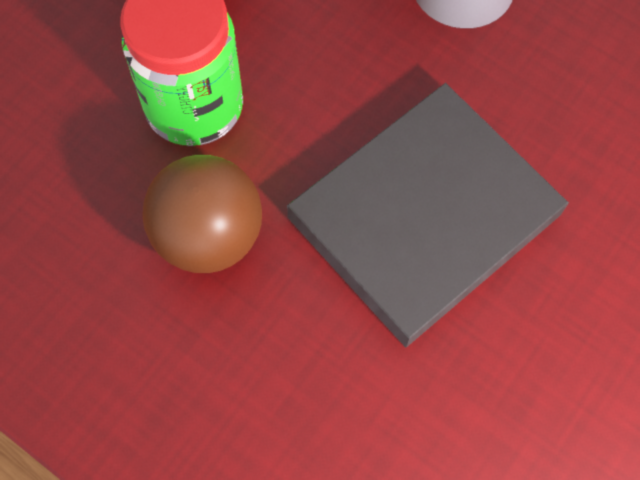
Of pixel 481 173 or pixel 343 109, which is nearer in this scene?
pixel 481 173

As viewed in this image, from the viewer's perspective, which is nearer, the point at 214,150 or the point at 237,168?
the point at 237,168

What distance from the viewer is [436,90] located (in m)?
0.571

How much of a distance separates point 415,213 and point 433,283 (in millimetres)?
43

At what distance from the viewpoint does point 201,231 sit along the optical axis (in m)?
0.495

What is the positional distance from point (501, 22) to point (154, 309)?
0.291m

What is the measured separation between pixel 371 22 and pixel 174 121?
0.155 m

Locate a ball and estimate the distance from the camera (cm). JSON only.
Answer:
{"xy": [202, 213], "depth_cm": 49.4}

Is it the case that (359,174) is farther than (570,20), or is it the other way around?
(570,20)

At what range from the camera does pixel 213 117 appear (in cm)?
54.9

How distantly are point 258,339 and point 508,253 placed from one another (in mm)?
151

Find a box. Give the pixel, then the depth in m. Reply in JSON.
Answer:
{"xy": [425, 212], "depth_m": 0.542}

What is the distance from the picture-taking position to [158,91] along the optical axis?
0.515 meters

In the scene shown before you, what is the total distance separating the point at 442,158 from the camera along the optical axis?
21.83 inches

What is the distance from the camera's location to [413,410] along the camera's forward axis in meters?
0.522

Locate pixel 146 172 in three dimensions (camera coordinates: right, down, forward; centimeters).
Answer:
(-10.6, -4.1, 57.2)

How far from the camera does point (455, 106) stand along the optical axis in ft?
1.860

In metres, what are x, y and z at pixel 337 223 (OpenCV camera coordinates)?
(0.010, -0.010, 0.539)

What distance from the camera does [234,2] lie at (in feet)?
2.024
